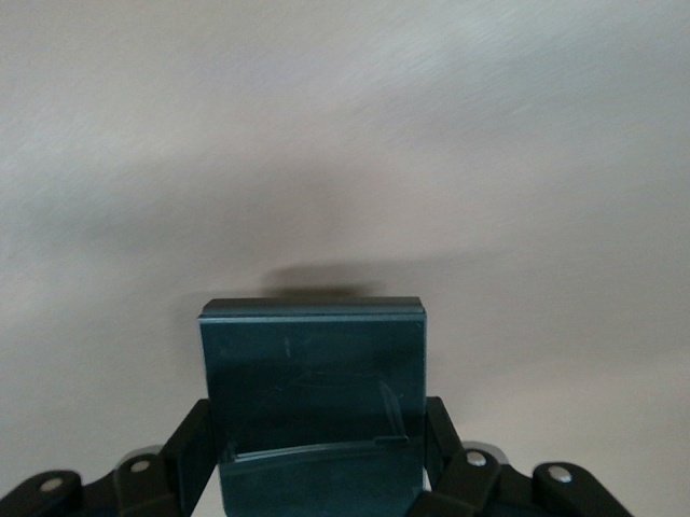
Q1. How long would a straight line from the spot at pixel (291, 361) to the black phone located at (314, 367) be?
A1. 0.007m

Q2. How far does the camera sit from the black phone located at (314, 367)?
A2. 0.124m

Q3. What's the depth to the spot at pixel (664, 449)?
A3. 0.205m

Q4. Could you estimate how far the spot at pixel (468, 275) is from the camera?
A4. 0.169m

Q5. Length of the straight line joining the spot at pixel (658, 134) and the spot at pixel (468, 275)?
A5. 0.089m

